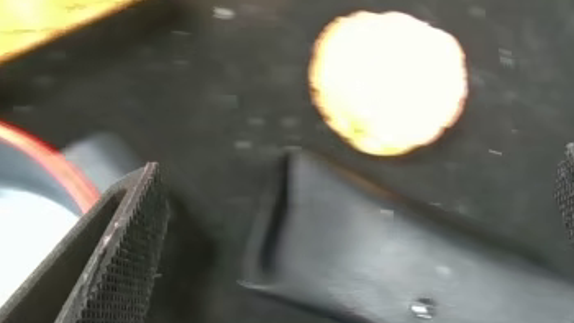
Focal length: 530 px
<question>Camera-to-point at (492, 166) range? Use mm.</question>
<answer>306 millimetres</answer>
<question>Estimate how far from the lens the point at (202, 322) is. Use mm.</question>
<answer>252 millimetres</answer>
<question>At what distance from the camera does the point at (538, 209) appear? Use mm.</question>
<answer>303 millimetres</answer>
